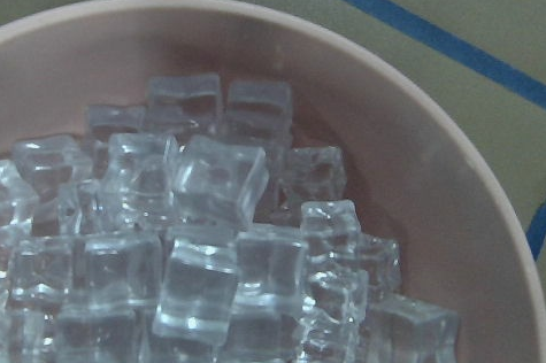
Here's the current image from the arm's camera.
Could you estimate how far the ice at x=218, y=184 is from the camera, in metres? 0.165m.
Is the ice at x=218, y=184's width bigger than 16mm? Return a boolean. True
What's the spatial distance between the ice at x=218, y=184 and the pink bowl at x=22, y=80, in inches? 2.6in.
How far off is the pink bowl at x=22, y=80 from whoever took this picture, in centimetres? 15.0cm.
